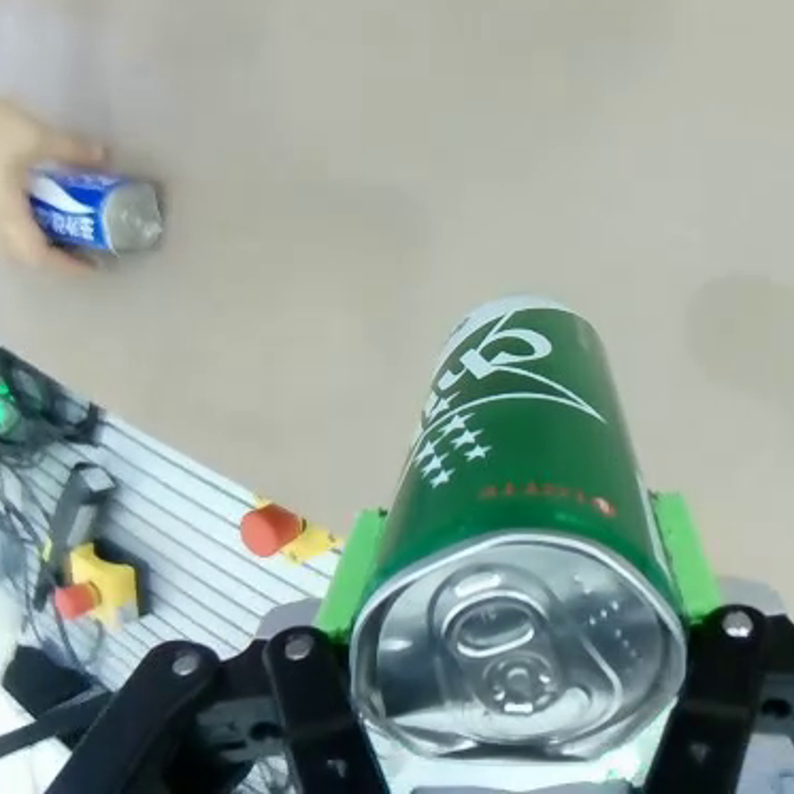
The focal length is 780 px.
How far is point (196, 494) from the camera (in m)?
0.754
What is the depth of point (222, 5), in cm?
48.3
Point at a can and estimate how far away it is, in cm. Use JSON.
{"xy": [518, 633], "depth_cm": 9.3}
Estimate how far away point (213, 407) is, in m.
0.539
